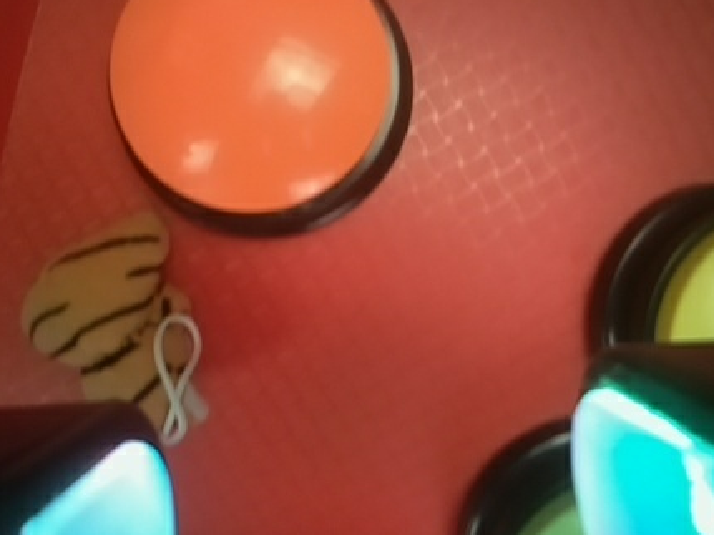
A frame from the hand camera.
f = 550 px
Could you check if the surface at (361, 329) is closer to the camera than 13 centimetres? no
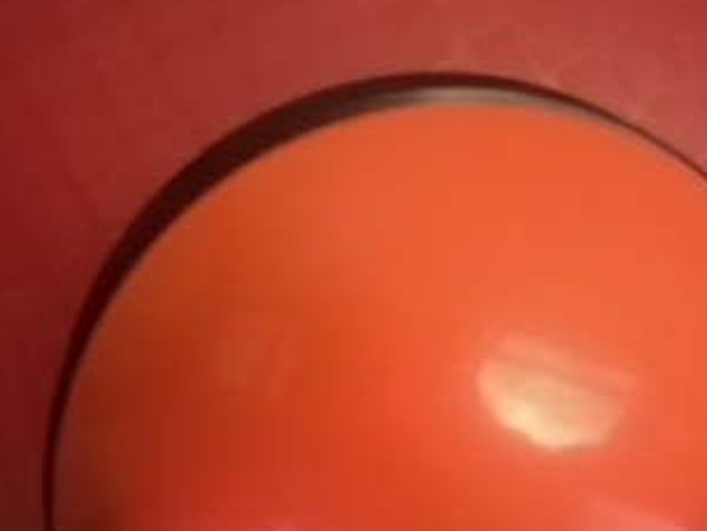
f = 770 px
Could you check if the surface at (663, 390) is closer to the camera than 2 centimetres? no
